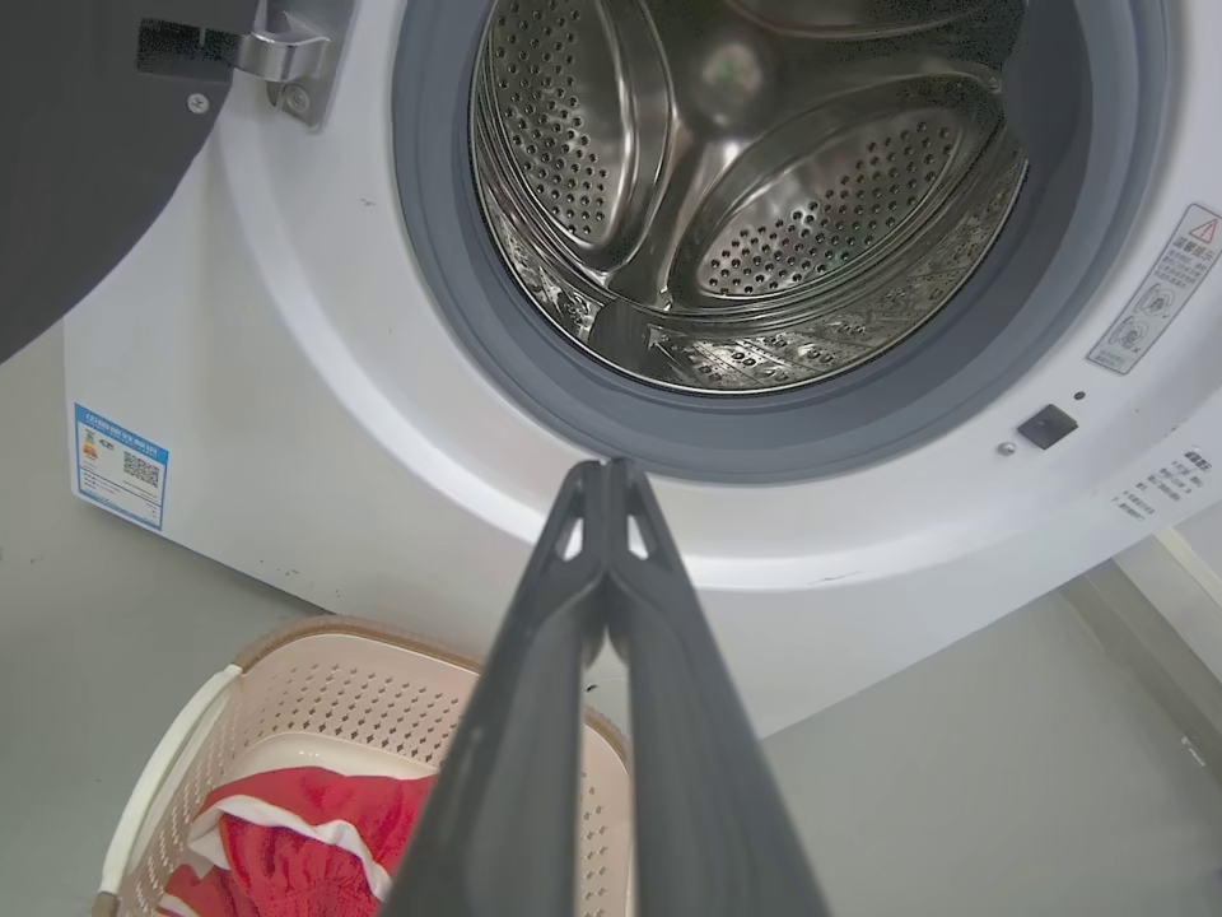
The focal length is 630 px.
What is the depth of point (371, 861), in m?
0.368
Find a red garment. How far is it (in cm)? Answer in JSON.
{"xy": [301, 829], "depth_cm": 35.7}
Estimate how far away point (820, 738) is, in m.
0.766
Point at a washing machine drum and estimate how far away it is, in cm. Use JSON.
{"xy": [770, 208], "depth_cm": 67.7}
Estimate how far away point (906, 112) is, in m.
0.602
